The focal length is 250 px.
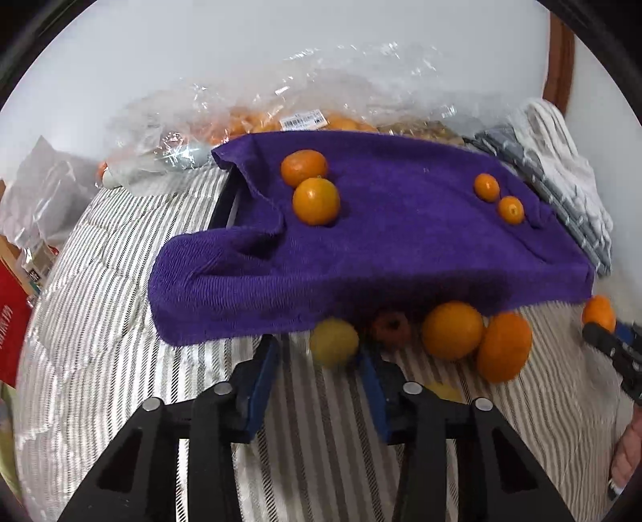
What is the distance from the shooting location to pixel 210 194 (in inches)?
8.45

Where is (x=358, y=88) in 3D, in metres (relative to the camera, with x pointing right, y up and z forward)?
(0.058, 0.271, 0.275)

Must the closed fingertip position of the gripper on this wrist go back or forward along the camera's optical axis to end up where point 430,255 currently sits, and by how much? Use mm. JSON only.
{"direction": "forward", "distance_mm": 32}

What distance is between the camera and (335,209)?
16.6 centimetres

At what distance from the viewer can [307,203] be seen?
0.159m

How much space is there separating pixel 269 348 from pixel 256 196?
0.117 metres

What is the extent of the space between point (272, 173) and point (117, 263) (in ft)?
0.546

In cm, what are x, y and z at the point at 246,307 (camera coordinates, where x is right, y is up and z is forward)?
(-3.2, -1.3, 10.7)

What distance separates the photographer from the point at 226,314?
0.356 feet

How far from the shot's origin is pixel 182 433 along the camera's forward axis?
0.060 meters

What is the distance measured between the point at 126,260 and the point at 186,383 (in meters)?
0.127

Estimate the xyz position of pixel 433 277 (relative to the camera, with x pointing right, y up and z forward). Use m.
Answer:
(0.056, 0.000, 0.110)

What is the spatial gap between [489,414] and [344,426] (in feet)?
0.219

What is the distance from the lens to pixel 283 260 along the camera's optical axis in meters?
0.153

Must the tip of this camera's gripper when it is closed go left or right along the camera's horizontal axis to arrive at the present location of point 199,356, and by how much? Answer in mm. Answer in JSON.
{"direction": "left", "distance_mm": 65}

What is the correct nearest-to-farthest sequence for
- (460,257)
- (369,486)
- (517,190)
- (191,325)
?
(369,486) → (191,325) → (460,257) → (517,190)

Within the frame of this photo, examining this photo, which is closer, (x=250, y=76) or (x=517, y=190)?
(x=517, y=190)

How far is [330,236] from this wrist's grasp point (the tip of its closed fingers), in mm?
74

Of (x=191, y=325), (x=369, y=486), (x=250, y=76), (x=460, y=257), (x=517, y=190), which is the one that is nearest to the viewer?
(x=369, y=486)

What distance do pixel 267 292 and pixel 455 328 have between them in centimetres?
9.0

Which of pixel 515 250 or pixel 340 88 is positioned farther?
pixel 340 88

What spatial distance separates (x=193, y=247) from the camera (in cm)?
11.0

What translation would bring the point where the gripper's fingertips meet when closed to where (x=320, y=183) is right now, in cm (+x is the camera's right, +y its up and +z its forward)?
(0.2, 9.9, 2.9)

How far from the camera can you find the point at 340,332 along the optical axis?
0.356 ft

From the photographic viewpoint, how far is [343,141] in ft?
0.773

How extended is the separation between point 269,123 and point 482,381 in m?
0.343
